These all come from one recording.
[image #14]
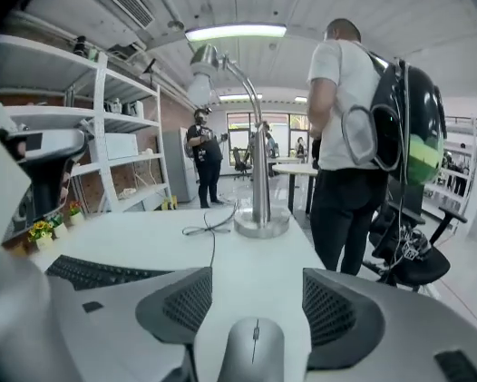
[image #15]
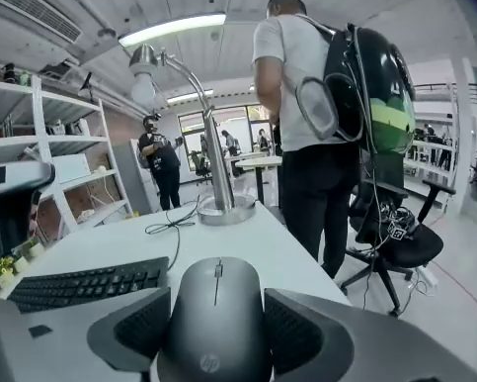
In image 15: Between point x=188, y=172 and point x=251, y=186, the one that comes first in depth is point x=251, y=186.
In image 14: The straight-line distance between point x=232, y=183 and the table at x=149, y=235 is 4.140m.
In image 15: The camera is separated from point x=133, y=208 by 2.455m.
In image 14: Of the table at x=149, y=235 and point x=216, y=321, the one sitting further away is the table at x=149, y=235.
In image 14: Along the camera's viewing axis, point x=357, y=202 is 0.421m out.
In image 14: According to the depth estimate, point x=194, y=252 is 0.278m from the camera.
